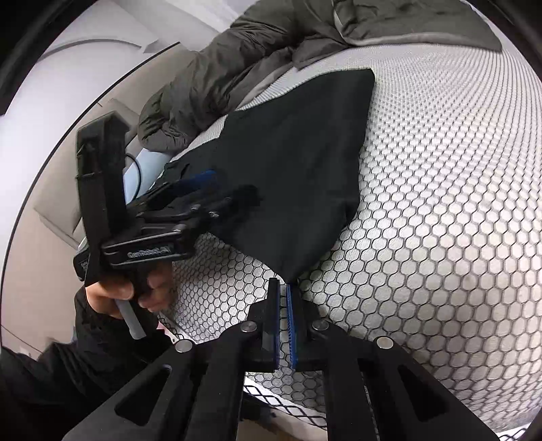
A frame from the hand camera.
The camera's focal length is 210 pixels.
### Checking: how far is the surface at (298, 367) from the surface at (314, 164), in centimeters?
17.0

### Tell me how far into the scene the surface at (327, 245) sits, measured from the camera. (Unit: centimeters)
15.1

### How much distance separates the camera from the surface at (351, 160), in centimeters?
17.4

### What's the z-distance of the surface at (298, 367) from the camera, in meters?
0.082

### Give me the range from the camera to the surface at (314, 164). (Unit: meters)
0.192

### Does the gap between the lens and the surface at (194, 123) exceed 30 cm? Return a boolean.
true

